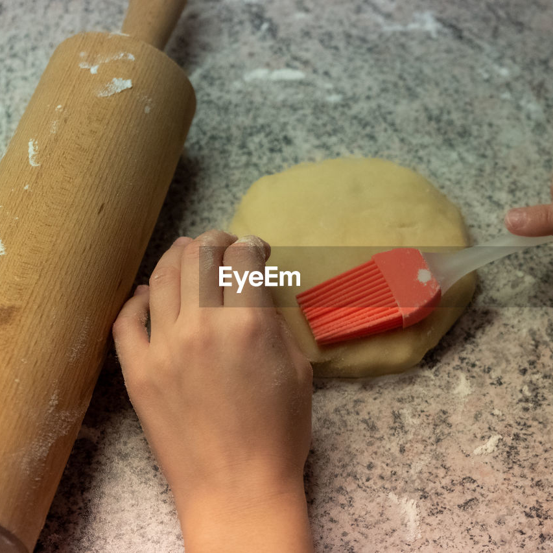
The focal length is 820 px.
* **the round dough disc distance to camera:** 43.2cm
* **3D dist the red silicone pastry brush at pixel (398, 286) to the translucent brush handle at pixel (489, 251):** 5.1cm
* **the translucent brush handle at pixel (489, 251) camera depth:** 41.0cm
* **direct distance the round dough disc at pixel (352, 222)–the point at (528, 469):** 15.1cm
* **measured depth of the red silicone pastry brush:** 39.6cm
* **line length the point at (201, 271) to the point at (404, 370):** 11.5cm
